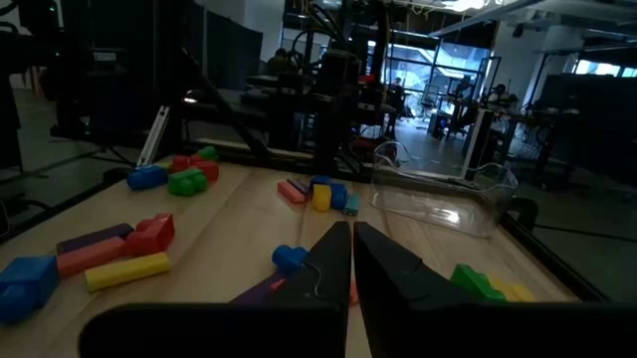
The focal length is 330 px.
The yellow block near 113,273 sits thirty-two centimetres from the gripper's fingertips.
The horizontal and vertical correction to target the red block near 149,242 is twenty-one centimetres to the left and fourteen centimetres down.
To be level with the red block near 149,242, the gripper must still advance twenty-three centimetres.
